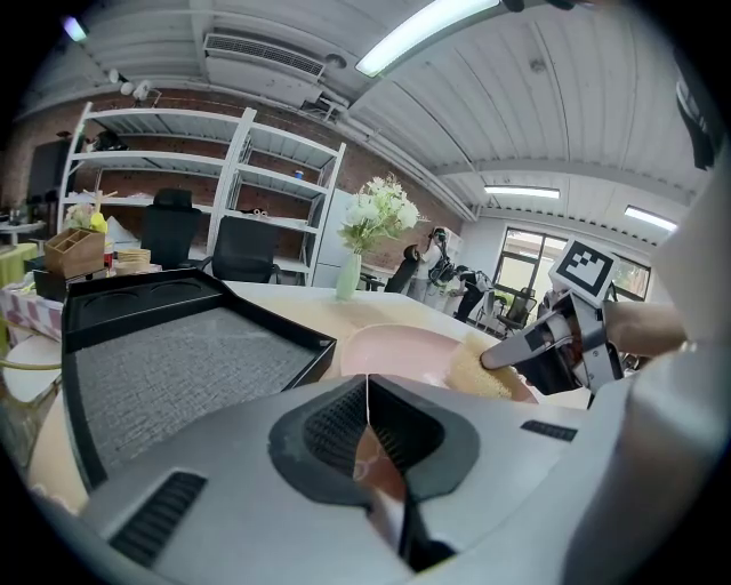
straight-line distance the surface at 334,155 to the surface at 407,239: 210 cm
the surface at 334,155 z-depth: 150 cm
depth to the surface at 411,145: 230 cm
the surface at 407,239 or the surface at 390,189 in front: The surface at 390,189
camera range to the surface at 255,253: 123 cm
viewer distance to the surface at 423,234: 342 cm
